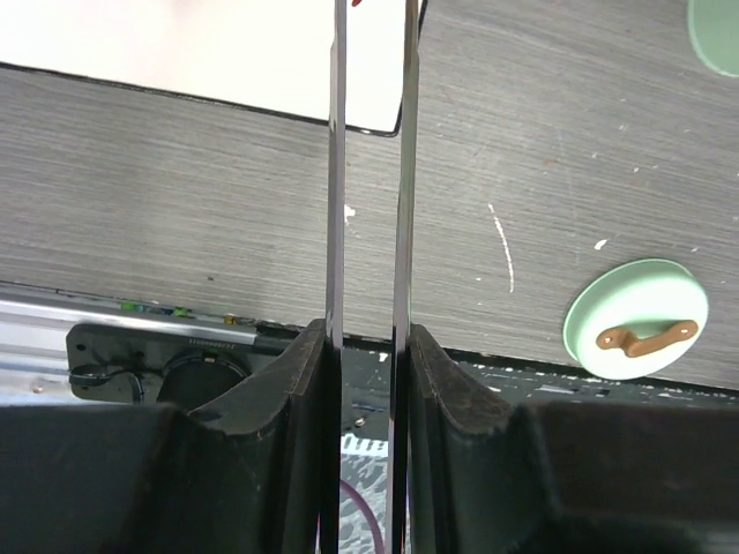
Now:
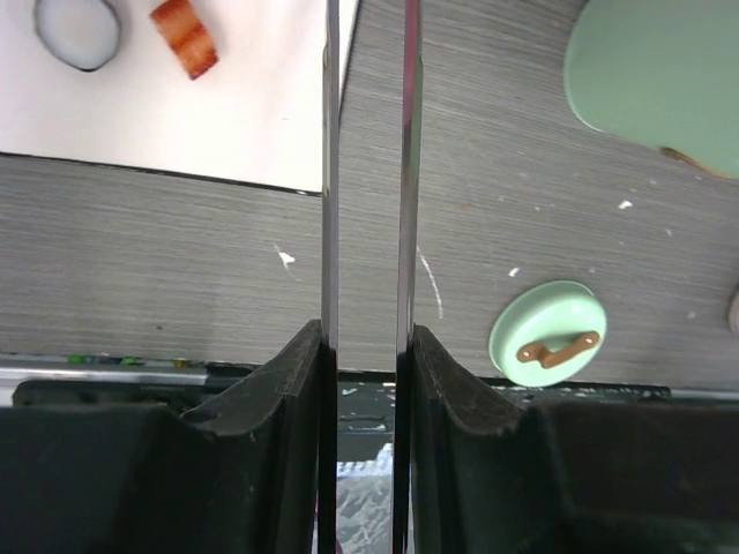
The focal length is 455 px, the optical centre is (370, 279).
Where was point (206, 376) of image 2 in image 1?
[255, 335]
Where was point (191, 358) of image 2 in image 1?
[241, 314]
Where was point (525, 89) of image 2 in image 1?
[637, 20]
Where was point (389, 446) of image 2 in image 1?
hidden
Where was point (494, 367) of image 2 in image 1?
[567, 354]
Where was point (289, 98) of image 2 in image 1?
[360, 20]
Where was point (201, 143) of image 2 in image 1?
[262, 70]
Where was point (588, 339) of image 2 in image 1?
[683, 330]
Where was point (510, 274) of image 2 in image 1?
[596, 246]
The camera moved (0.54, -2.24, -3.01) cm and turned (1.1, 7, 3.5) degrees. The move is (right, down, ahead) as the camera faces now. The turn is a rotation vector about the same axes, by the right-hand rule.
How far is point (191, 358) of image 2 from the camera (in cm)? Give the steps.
Same point in image 1: (241, 314)
Lens distortion: small
Corrected for the turn = (241, 314) rotated by (-1.1, -7, -3.5) degrees = (181, 334)
Parallax in y = 334 - 358 = -24 px
Pixels from centre = 334 - 279 = 55 px
Depth = (focal length · move down - pixels from centre · move ahead) / parallax = (455 · (-2.24) - 55 · (-3.01)) / (-24) = (-1019.2 - (-165.55)) / (-24) = -853.65 / (-24) = 35.6 cm
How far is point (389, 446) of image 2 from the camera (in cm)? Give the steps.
Same point in image 1: hidden, so can't triangulate
Depth ≈ 45.4 cm
